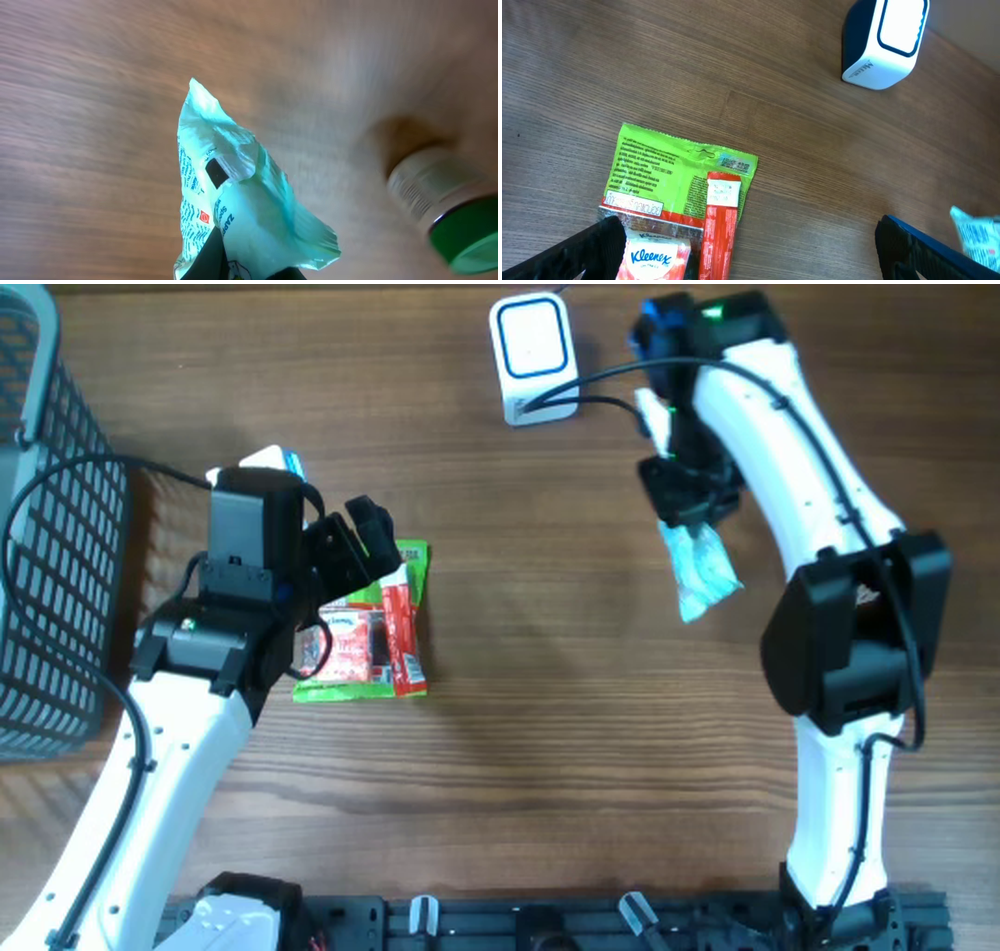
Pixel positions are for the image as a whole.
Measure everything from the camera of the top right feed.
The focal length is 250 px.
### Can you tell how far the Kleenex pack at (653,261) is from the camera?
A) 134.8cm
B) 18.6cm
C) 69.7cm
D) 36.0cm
B

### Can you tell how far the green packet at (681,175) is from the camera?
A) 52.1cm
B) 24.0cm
B

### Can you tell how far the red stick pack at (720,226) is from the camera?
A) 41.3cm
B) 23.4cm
B

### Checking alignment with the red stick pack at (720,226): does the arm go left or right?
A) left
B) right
A

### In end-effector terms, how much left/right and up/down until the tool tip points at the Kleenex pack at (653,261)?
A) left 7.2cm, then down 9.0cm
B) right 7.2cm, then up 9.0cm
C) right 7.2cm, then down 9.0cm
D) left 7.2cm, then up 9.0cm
A

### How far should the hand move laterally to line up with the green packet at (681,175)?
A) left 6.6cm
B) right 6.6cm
A

